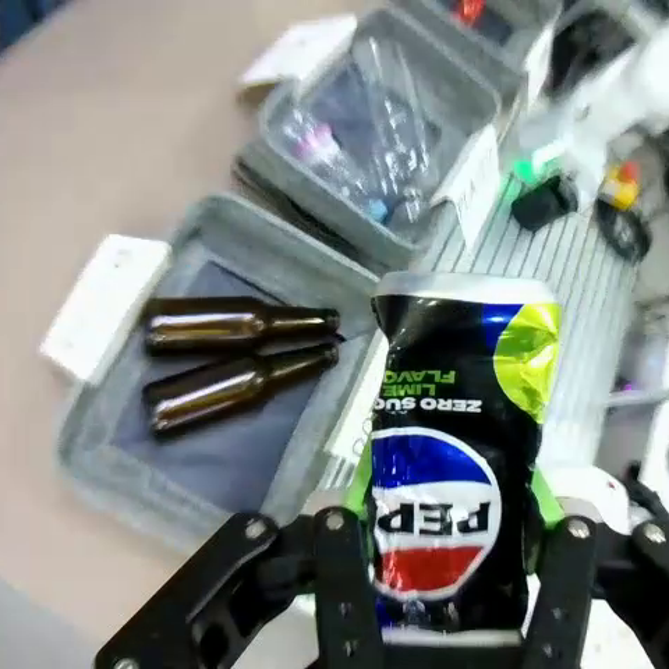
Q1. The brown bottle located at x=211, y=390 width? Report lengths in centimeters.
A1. Around 4.6 cm, I'd say.

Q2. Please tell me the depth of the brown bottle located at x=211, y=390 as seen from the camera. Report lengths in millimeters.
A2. Depth: 438 mm.

